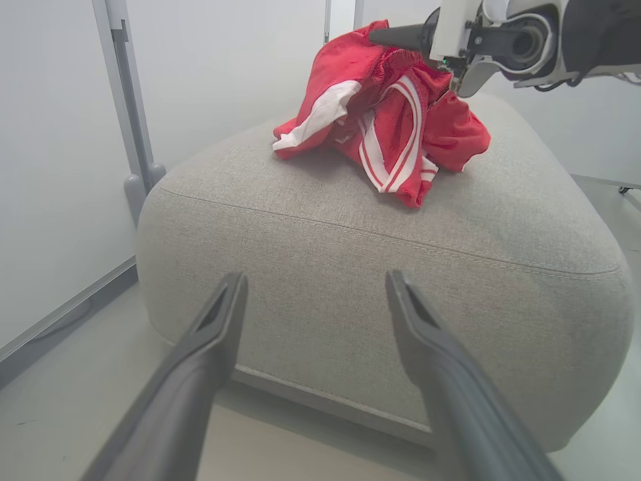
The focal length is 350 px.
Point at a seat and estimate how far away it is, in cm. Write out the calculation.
Location: (322, 220)
Opposite edges: (136, 247), (631, 281)
Apparent size = sqrt((631 - 136)^2 + (281 - 247)^2) = 496 px
Real size: about 52.9 cm
Depth = focal length * real size / apparent size = 350 * 52.9 / 496 = 37.3 cm
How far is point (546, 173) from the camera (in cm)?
42.2
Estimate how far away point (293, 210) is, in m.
0.357
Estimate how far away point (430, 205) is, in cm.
34.2
